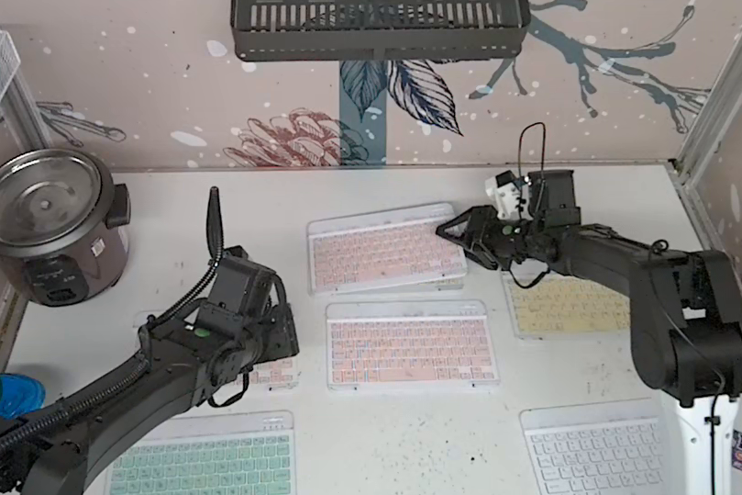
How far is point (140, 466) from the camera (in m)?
0.881
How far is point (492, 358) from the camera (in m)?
0.982
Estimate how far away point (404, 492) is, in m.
0.859
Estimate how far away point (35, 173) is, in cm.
98.5
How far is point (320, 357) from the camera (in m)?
0.987
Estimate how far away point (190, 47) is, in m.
1.093
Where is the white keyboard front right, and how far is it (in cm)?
(591, 459), 88.3 cm
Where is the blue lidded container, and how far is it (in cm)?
(10, 393), 84.8 cm
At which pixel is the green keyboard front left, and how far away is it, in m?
(207, 471), 0.879 m
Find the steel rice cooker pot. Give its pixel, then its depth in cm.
(60, 233), 91.7 cm
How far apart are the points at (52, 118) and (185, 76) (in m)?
0.265
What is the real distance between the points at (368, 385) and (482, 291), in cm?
24.8
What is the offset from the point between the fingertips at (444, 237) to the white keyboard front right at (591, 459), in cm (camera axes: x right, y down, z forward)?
16.3, 29.1, -19.1
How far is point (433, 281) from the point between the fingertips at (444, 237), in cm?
7.4
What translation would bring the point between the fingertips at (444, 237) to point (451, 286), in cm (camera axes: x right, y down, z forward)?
1.0, 7.7, -1.1
